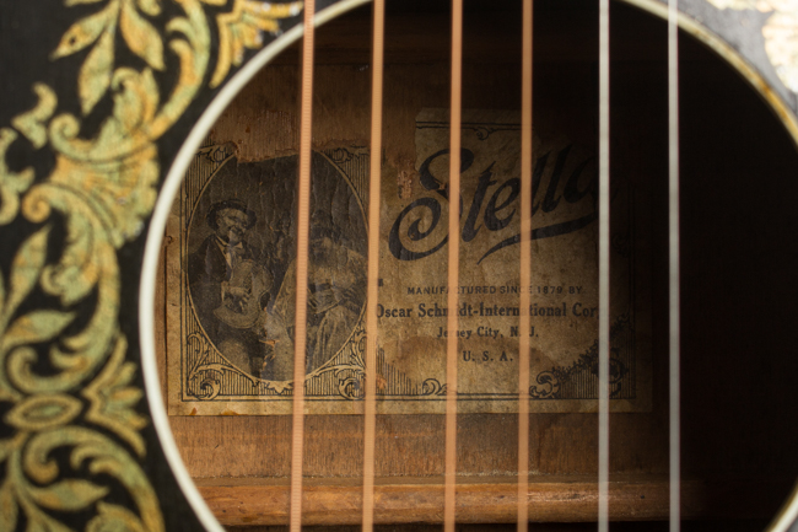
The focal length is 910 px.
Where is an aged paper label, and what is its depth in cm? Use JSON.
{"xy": [413, 279], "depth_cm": 14.1}
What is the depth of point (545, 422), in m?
0.143
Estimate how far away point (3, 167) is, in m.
0.098
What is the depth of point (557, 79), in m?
0.143
